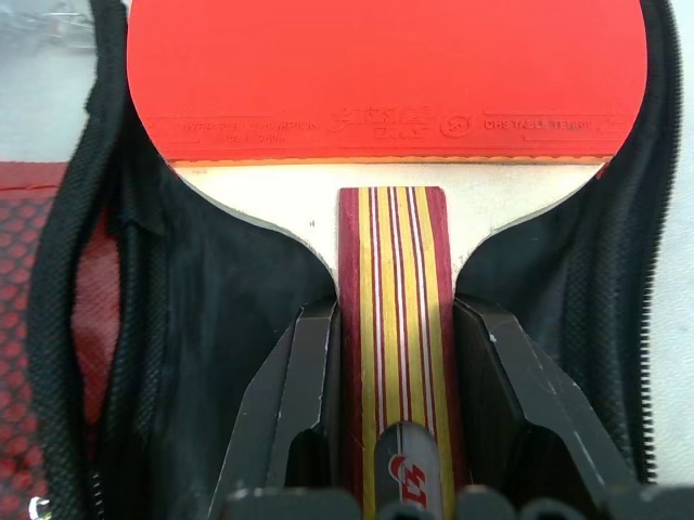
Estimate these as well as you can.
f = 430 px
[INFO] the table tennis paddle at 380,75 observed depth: 106 millimeters.
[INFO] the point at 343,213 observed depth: 97 millimeters.
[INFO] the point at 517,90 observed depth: 106 millimeters.
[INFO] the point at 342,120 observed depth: 105 millimeters.
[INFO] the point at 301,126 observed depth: 105 millimeters.
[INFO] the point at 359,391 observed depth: 80 millimeters.
